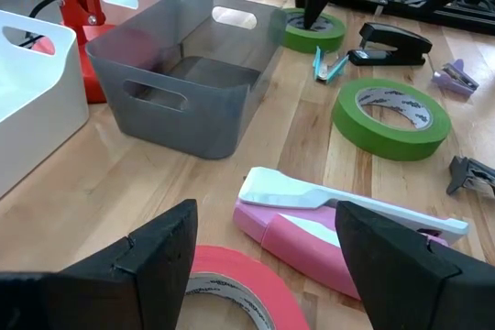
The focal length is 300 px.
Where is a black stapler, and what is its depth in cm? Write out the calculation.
Position in the image: (413, 45)
Edges: (360, 44), (431, 44)
Apparent span = 431 − 360 = 71 px
Physical span ≈ 10.4 cm
Distance from the camera = focal length × physical span / apparent span = 300 × 10.4 / 71 = 43.9 cm
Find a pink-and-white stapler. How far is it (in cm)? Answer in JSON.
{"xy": [285, 205], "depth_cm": 20.6}
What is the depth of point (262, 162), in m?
0.283
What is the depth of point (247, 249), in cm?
22.0
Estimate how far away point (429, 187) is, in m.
0.284
